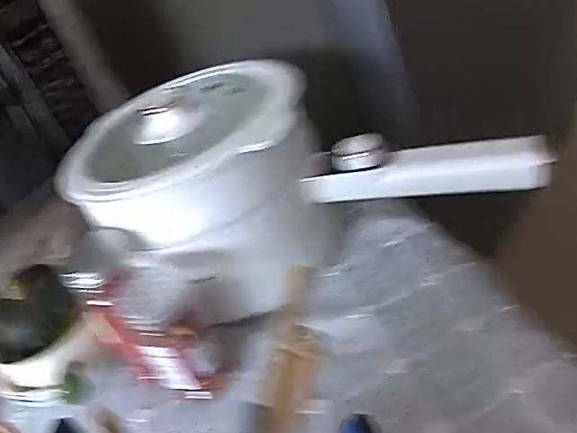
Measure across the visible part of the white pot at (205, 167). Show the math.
True size: about 20.1 cm
Opposite edges: (252, 61), (337, 245)
Size in pixels = sqrt((337 - 252)^2 + (245 - 61)^2) = 203 px
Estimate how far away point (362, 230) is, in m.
0.555
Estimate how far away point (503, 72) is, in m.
0.716
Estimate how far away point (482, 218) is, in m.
0.774
